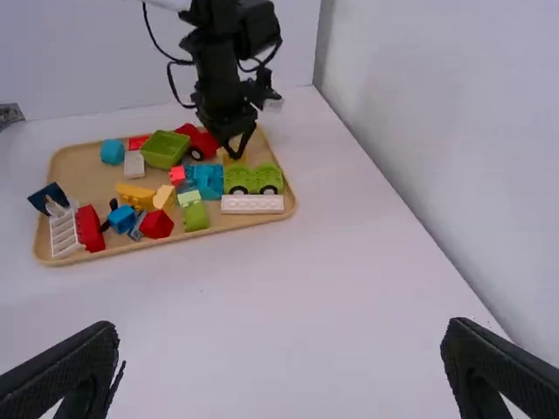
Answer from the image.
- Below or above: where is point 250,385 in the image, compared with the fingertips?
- Below.
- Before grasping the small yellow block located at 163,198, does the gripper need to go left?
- Yes.
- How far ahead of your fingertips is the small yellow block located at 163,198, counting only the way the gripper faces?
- ~0.390 meters.
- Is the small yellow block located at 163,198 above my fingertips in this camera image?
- Yes.
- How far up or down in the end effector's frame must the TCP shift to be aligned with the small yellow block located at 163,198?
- Down: 0.126 meters.
